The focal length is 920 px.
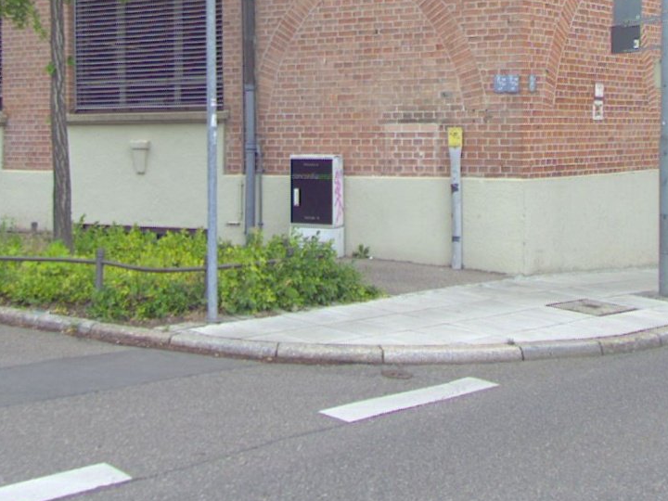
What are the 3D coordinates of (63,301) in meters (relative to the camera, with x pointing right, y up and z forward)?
(-2.35, -0.43, 7.83)

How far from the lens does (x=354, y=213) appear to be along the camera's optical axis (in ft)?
38.3

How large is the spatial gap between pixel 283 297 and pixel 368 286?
122cm

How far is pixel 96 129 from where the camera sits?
1294 cm

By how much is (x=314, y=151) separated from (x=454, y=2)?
7.84ft

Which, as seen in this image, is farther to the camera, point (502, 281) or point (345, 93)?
point (345, 93)

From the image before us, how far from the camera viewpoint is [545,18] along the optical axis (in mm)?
10966

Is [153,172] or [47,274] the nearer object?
[47,274]

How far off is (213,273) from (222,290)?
0.29m

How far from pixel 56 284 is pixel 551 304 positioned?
4.56 m

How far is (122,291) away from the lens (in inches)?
298

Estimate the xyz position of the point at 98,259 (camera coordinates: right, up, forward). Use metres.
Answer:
(-2.00, -0.08, 7.69)

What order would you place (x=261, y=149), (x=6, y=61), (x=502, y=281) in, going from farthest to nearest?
(x=6, y=61)
(x=261, y=149)
(x=502, y=281)

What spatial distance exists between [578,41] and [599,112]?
3.35 feet

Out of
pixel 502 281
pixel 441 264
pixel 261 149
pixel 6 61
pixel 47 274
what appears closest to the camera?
pixel 47 274

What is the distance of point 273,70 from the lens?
1188cm

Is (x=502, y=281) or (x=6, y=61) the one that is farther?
(x=6, y=61)

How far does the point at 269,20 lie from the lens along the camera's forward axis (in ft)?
38.6

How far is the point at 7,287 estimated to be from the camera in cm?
795

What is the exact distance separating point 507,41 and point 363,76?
5.80 ft

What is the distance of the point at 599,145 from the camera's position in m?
12.1

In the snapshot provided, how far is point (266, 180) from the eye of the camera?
1205cm

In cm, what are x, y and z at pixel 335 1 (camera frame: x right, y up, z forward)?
(1, 301, 1143)
